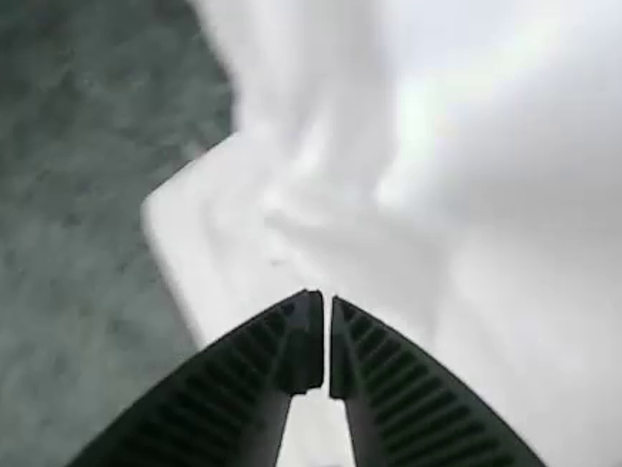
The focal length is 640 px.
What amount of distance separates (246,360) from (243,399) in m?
0.010

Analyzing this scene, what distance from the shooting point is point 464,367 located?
19.3 centimetres

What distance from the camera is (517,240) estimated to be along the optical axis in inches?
6.58

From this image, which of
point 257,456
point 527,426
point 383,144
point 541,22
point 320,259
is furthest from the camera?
point 527,426

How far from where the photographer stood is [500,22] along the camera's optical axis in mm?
137

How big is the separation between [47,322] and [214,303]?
0.171 feet

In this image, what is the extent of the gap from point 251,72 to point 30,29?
2.02 inches

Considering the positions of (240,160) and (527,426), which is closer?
(240,160)

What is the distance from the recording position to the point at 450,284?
177mm

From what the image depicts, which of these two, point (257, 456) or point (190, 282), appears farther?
point (190, 282)

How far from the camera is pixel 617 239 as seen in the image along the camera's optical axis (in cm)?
16.3

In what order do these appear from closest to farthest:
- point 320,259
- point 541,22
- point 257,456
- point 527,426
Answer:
point 257,456 → point 541,22 → point 320,259 → point 527,426

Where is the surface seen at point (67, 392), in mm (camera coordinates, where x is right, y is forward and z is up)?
(-77, 217, -50)

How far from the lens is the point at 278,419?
11.0cm

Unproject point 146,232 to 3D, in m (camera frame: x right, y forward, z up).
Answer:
(-0.045, 0.180, 0.001)

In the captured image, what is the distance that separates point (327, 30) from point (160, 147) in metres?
0.053

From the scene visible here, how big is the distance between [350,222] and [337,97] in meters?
0.035

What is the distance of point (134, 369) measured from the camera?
209 mm

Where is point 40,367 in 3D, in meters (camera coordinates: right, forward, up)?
(-0.084, 0.213, -0.042)

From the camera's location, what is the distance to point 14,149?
0.171 m

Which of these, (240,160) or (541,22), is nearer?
(541,22)

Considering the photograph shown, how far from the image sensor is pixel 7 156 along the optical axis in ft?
0.566

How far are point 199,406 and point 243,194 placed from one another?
0.079 meters
